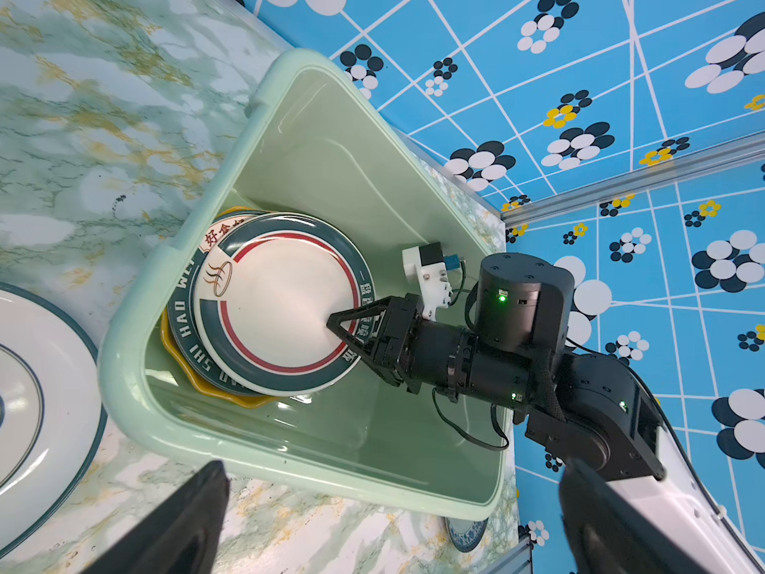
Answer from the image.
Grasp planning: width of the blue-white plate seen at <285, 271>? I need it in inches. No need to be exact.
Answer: 7 inches or so.
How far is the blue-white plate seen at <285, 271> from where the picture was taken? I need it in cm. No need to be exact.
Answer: Roughly 36 centimeters.
